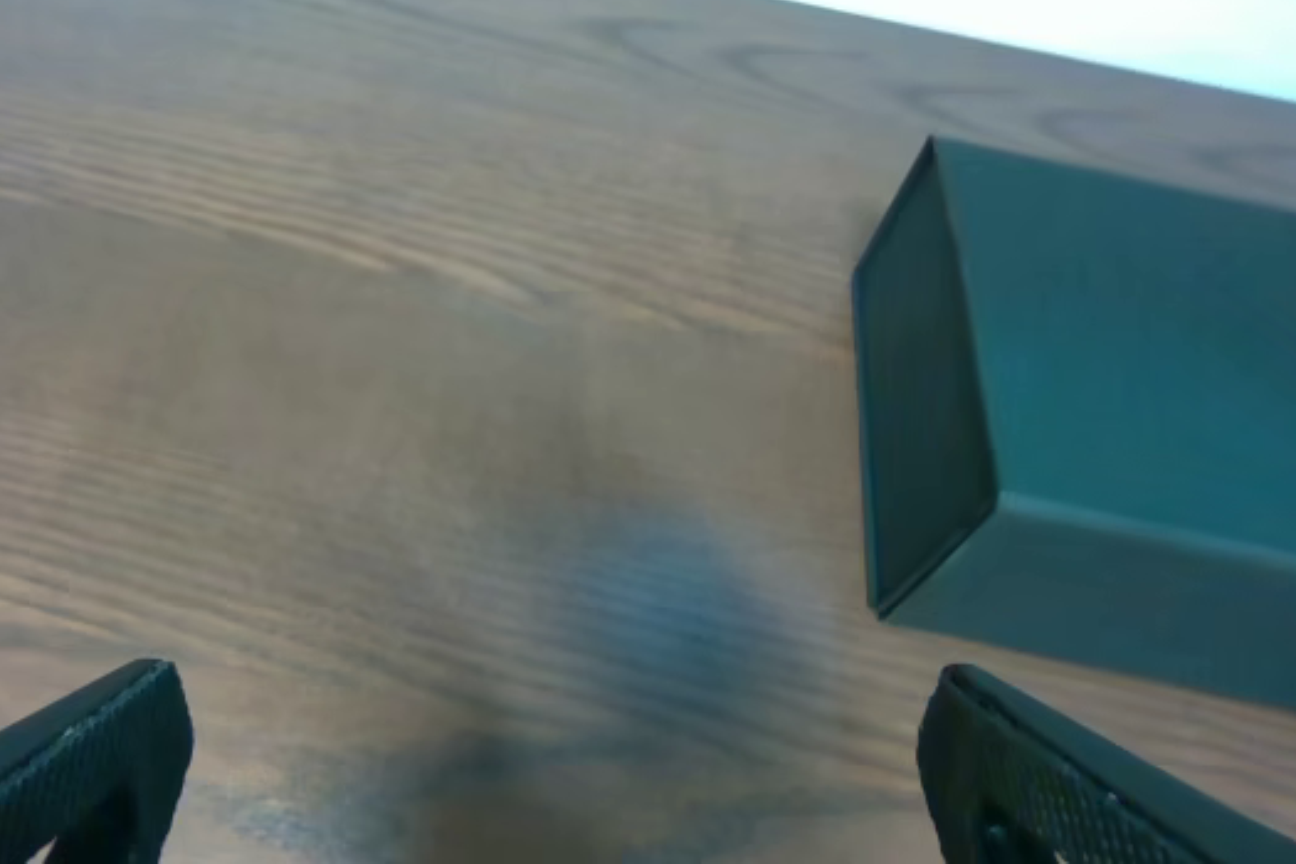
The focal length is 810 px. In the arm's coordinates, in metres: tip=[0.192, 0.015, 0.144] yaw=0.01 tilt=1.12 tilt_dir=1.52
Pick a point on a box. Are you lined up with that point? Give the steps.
Box: pixel (1094, 307)
Going straight down, the gripper lands: below the image
Gap right in the image ≈ 0.188 m
Gap up in the image ≈ 0.160 m
Image right, in the arm's axes = (cos(yaw), sin(yaw)) = (cos(0.01), sin(0.01)) = (1.000, 0.010)
Image up, in the arm's axes = (-sin(yaw), cos(yaw)) = (-0.010, 1.000)
Move = gap right · image right + gap up · image up = 0.188 · (1.000, 0.010) + 0.160 · (-0.010, 1.000) = (0.186, 0.162) m
New position = tip + move = (0.192, 0.015) + (0.186, 0.162) = (0.378, 0.177) m
Length of the move = √(0.186² + 0.162²) = 0.247 m
Lined up (within 0.02 m)? 0.247 ≥ 0.02, so no
